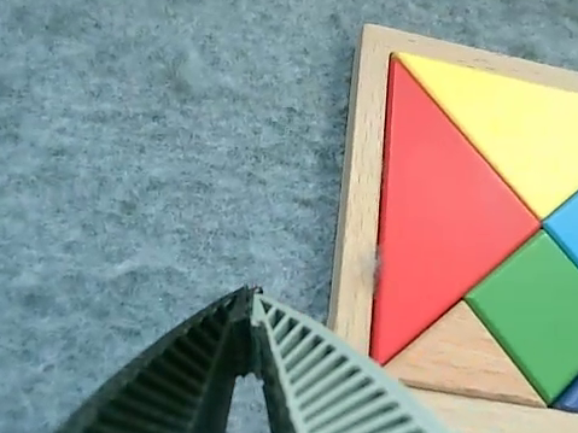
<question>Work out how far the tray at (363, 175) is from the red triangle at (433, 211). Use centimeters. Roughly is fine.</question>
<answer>2cm</answer>
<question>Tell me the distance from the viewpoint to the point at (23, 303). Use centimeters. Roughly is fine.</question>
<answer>14cm</answer>
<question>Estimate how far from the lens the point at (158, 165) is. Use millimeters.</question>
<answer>156mm</answer>
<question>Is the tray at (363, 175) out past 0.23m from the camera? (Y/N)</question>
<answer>N</answer>
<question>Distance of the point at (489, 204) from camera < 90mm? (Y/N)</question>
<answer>N</answer>
